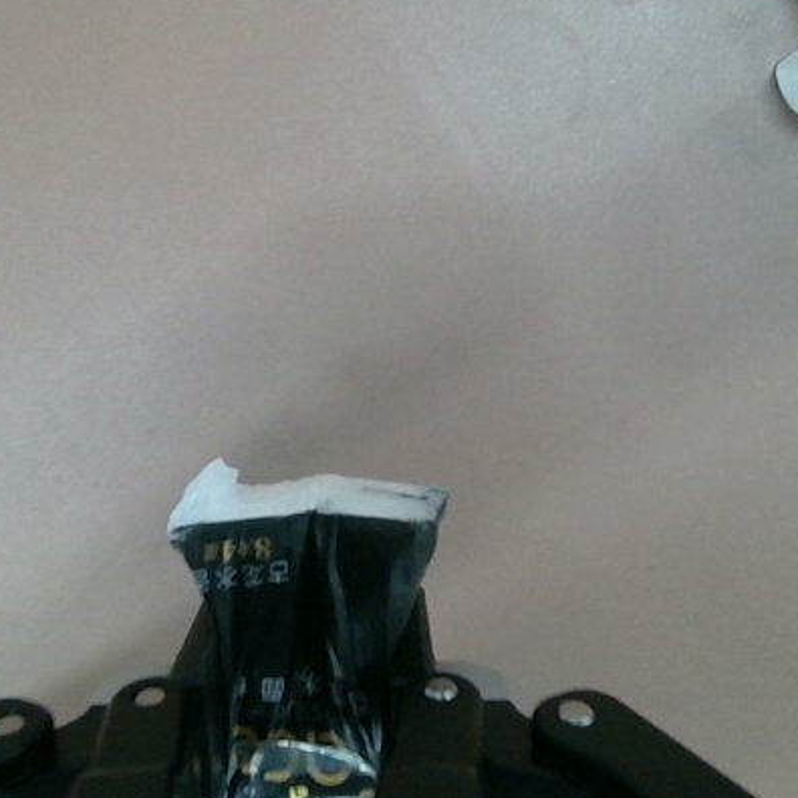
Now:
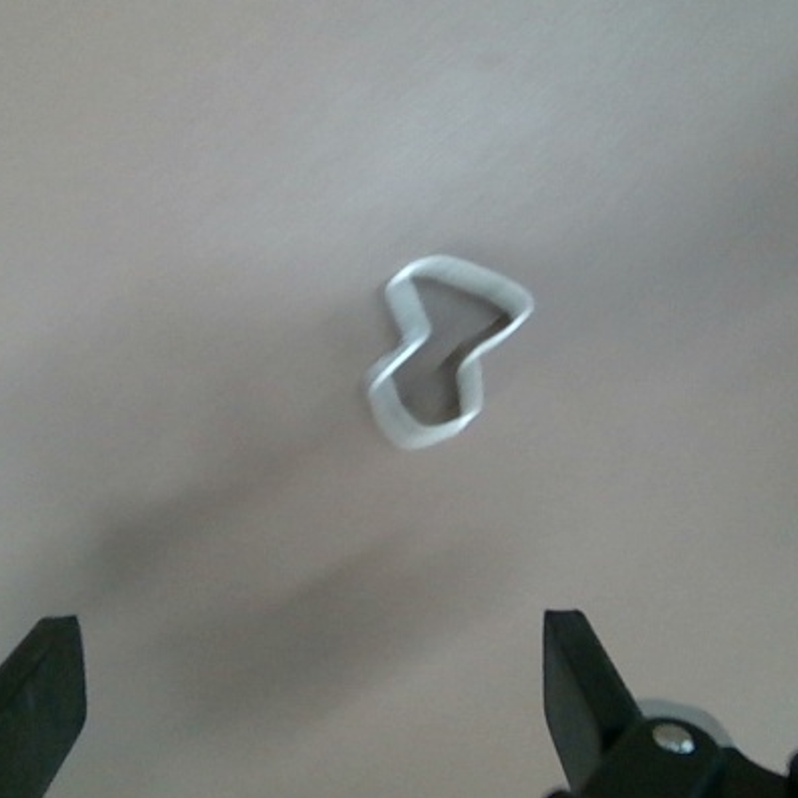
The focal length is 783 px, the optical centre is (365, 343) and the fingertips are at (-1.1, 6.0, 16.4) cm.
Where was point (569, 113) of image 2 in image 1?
out of view
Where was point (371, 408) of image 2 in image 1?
[786, 100]
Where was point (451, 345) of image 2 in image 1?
out of view
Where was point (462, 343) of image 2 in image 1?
out of view
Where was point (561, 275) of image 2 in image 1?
out of view
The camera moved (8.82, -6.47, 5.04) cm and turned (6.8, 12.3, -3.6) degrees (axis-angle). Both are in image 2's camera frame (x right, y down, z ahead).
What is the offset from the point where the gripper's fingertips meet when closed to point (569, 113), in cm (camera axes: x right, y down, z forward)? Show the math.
In image 1: out of view, so can't triangulate
Depth ~ 25.3 cm
Right of the camera = (x - centre x) * depth / focal length = (569 - 365) * 25.3 / 783 = 6.6 cm
Down from the camera = (y - centre y) * depth / focal length = (113 - 343) * 25.3 / 783 = -7.4 cm
From the fingertips = (right, down, depth) - fingertips = (6.6, -7.4, 25.3) - (-1.1, 6.0, 16.4) = (7.7, -13.4, 8.9) cm
Between the fingers? no
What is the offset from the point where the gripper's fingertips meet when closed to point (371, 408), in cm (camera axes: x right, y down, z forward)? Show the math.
In image 1: (786, 100)
Lens distortion: small
With the camera's turn undone = (786, 100) rotated by (-6.8, -12.3, 3.6) degrees = (591, 234)
Shift in x = 591 - 371 = 220 px
Pixels from centre = 591 - 365 = 226 px
Depth = (focal length * move right - pixels from centre * move ahead) / shift = (783 * 8.82 - 226 * 5.04) / 220 = (6906.06 - 1139.04) / 220 = 5767.02 / 220 = 26.2 cm
Right of the camera = (x - centre x) * depth / focal length = (371 - 365) * 26.2 / 783 = 0.2 cm
Down from the camera = (y - centre y) * depth / focal length = (408 - 343) * 26.2 / 783 = 2.2 cm
From the fingertips = (right, down, depth) - fingertips = (0.2, 2.2, 26.2) - (-1.1, 6.0, 16.4) = (1.3, -3.8, 9.8) cm
Between the fingers? no
